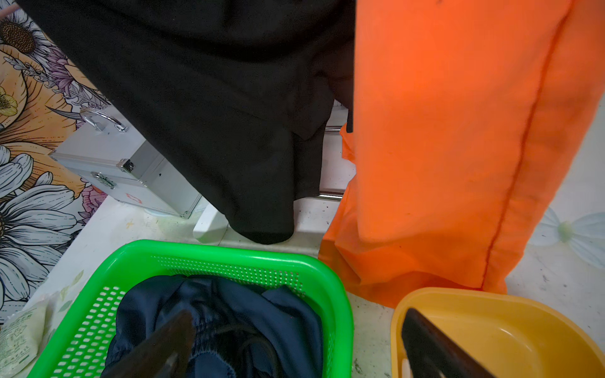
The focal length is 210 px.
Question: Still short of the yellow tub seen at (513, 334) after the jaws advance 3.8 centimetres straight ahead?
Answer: yep

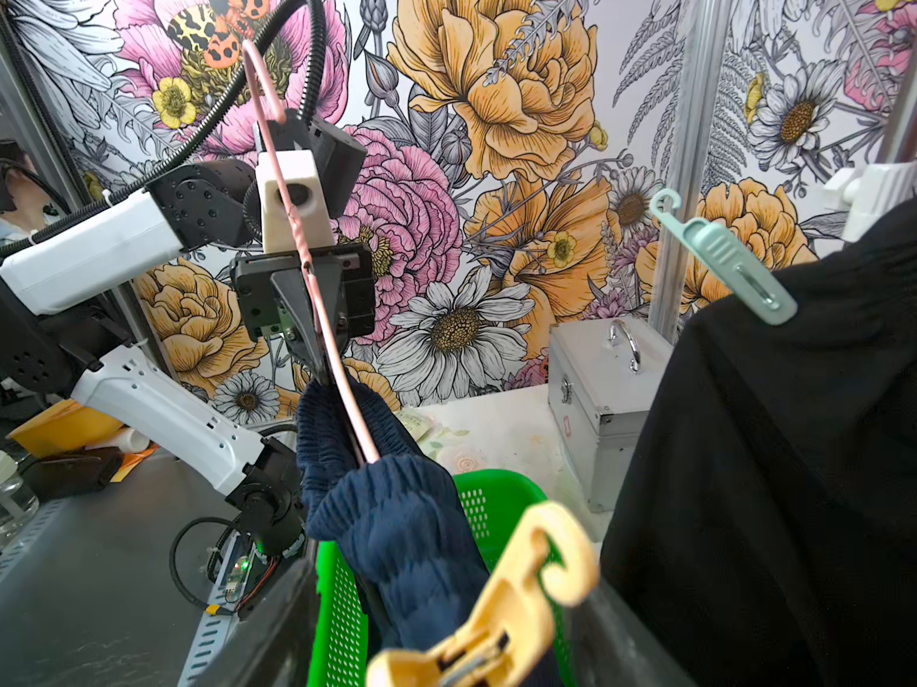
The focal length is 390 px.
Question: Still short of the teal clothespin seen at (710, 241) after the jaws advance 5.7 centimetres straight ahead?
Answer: yep

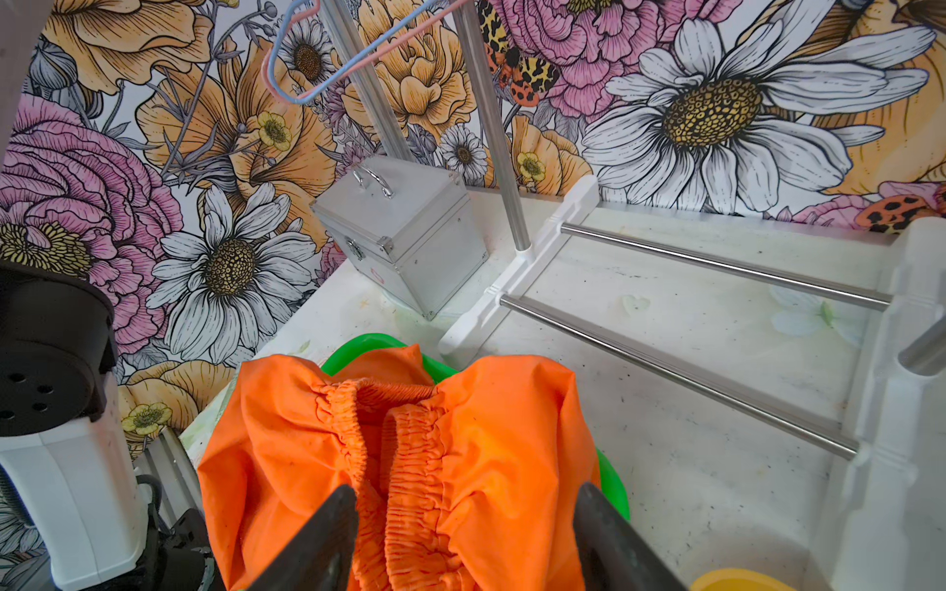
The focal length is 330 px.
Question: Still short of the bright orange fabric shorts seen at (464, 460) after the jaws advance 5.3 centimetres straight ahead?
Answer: yep

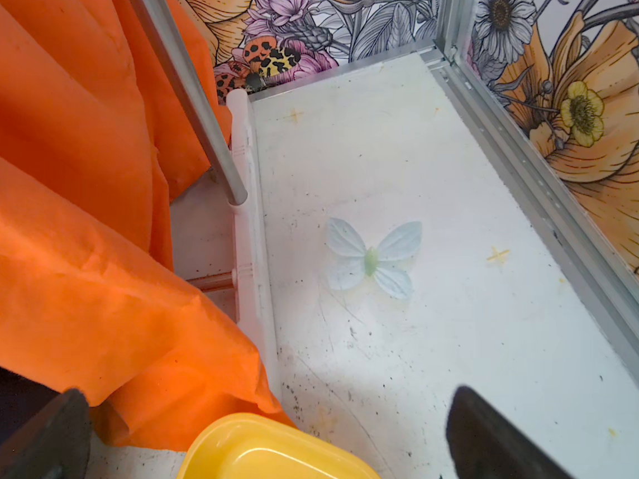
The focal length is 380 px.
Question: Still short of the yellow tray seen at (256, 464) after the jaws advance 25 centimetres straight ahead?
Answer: nope

